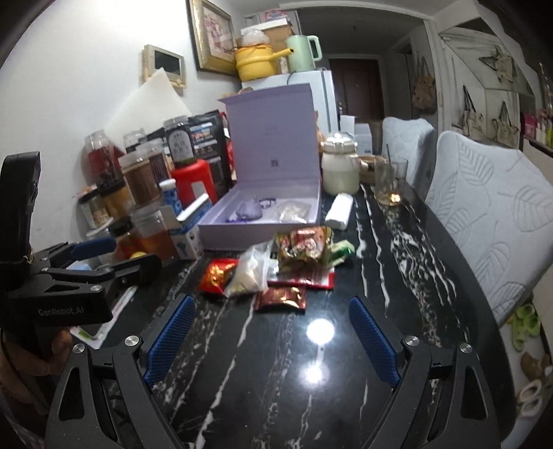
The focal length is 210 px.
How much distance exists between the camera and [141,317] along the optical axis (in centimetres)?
27.9

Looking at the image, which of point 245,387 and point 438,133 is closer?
point 245,387

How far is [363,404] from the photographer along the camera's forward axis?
0.475 ft

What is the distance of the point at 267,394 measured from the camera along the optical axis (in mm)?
174

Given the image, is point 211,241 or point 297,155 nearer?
point 211,241

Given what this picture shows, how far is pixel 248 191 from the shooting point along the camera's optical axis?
0.568 metres

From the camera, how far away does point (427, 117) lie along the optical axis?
5.184ft

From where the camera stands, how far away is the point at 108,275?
10.3 cm

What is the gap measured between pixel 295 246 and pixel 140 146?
360 mm

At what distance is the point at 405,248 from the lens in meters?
0.325

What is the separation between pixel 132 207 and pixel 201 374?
32.9 cm

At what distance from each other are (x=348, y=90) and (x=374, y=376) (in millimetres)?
4141

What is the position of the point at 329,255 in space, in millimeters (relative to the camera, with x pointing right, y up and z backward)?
(85, -30, -309)

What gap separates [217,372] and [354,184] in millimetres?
494

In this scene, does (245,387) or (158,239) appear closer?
(245,387)

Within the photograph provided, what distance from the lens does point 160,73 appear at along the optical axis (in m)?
0.476

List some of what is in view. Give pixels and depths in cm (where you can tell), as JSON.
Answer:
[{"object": "brown foil sachet", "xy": [282, 299], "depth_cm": 27.1}, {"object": "drinking glass", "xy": [391, 183]}, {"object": "white ceramic jar", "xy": [340, 169], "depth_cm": 47.2}]

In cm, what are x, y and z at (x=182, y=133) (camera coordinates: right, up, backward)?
(-19.2, 21.8, -38.9)
